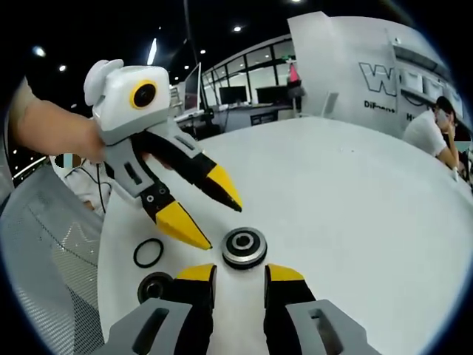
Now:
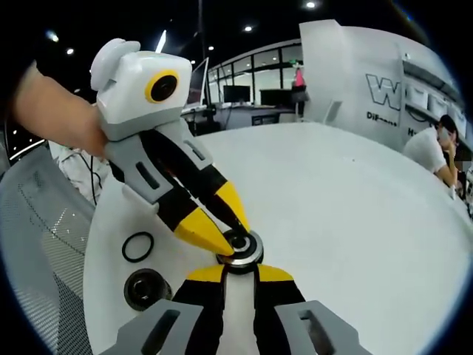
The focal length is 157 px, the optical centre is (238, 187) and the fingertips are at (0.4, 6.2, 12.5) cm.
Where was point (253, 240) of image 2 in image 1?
[256, 238]
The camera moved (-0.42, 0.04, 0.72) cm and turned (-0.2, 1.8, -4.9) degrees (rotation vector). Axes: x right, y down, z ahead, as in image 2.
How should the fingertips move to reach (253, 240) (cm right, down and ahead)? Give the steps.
In image 1: (256, 238)
Lens distortion: small
Corrected for the turn = (256, 238) rotated by (0.2, -1.8, 4.9) degrees = (247, 238)
Shift in x = 247 − 253 = -6 px, too small to triangulate
Depth ≈ 13.1 cm
Right of the camera ≈ 1.3 cm
Down from the camera ≈ 4.6 cm
From the fingertips = (right, down, depth) − fingertips = (1.3, 4.6, 13.1) − (0.4, 6.2, 12.5) = (0.9, -1.6, 0.6) cm
Between the fingers? maybe
